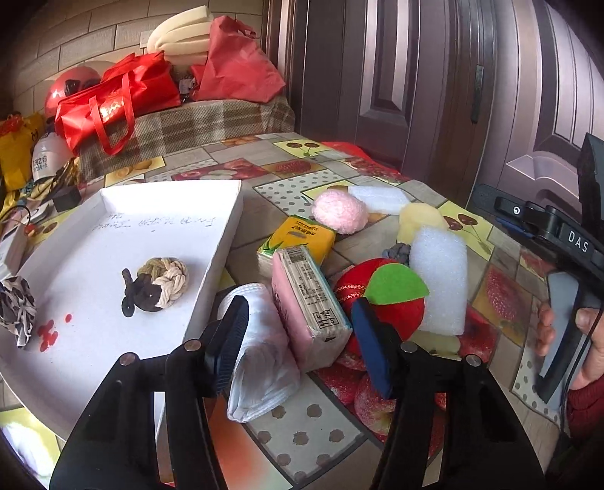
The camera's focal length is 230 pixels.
1. I need the actual distance from point (208,74) to the pink tissue pack at (309,302), not the on-screen one. Report lengths in cm. Format: JSON
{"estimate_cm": 73}
2. What is the distance between the camera and the rolled white cloth at (264,358), in cm? Format: JSON
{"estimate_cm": 11}
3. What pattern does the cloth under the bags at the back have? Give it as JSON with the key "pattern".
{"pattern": "plaid"}
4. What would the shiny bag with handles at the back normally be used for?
Carrying things
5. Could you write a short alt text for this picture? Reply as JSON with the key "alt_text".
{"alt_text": "Black gripper jaws in front of a table holding a white tray and a pile of small boxes, cloth and soft objects"}
